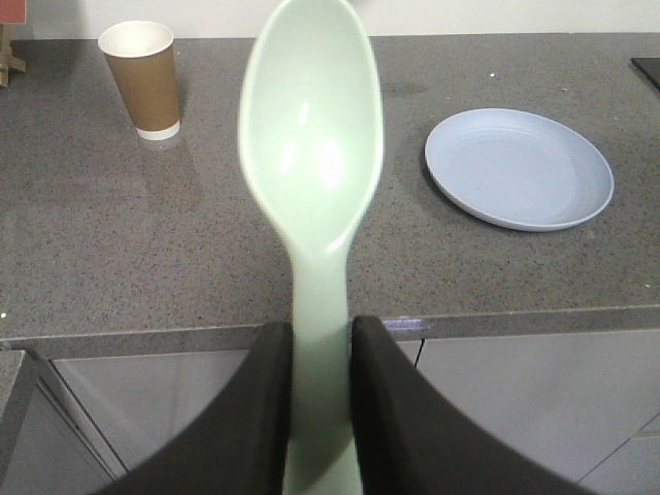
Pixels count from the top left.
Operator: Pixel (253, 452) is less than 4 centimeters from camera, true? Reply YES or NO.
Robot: NO
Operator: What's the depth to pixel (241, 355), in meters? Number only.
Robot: 0.541
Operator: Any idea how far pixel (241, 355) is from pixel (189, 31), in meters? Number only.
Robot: 0.610
